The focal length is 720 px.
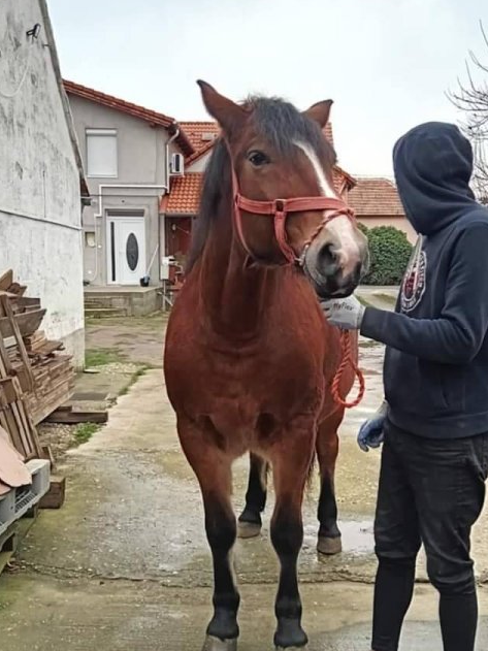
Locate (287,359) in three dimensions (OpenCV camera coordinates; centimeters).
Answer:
(17, 13, 278)

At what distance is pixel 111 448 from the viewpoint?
19.7ft

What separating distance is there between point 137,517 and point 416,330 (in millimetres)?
2839

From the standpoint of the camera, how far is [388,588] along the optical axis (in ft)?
7.92

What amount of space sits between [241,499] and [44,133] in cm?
579

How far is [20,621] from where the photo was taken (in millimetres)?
3027

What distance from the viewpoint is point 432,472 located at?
219cm

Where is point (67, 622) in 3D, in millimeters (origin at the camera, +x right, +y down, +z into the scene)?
(-754, 1273, 3031)

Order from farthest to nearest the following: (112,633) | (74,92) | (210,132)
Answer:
(210,132), (74,92), (112,633)

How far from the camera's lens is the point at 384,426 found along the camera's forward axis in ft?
8.27

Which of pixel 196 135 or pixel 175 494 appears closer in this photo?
pixel 175 494

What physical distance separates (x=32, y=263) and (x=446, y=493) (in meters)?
6.85

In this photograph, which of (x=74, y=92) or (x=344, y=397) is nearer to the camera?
(x=344, y=397)

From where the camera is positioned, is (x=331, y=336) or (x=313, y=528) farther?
(x=313, y=528)

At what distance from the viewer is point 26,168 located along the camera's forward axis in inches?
318

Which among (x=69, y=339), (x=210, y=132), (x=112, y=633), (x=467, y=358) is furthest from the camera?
(x=210, y=132)

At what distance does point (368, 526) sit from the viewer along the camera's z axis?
14.0ft

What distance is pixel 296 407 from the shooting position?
282 cm

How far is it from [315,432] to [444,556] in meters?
0.87

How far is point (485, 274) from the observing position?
2.05m

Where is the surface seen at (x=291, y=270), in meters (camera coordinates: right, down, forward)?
(0.19, -0.22, 2.89)

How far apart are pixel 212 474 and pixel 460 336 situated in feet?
4.25

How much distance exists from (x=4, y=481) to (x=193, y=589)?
1059mm
